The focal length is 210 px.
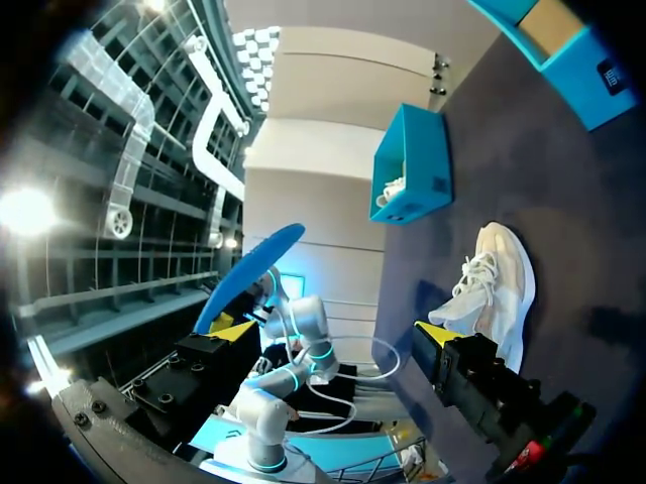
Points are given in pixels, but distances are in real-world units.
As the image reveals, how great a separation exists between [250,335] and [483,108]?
0.579 m

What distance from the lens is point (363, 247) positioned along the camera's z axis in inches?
84.52

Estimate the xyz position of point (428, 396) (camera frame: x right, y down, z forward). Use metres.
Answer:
(0.245, 0.399, 0.430)

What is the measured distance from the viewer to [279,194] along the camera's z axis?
1861 millimetres

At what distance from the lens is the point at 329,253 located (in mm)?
2127

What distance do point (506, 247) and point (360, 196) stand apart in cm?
172.3

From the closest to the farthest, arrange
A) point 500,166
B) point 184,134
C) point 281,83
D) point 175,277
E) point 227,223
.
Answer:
point 500,166 → point 281,83 → point 184,134 → point 175,277 → point 227,223

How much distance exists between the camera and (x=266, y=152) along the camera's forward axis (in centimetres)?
176.9

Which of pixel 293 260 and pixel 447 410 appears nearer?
pixel 447 410

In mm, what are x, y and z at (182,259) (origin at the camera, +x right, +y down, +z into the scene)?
(-4584, 340, 5088)

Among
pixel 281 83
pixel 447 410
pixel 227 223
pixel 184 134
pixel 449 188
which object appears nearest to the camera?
pixel 447 410

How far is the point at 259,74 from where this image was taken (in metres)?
3.979

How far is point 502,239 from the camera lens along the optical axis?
0.837ft

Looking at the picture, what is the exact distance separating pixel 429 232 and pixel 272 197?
1601mm

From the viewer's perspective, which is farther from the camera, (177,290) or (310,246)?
(177,290)

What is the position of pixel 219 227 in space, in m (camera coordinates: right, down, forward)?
(-3.856, -0.684, 6.214)

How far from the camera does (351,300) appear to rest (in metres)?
2.164

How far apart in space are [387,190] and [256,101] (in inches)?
245.71

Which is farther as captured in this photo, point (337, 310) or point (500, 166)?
point (337, 310)

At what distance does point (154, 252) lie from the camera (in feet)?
12.764

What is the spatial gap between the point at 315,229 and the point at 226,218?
18.590 ft

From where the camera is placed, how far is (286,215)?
6.443 feet

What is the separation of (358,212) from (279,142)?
103.9 centimetres
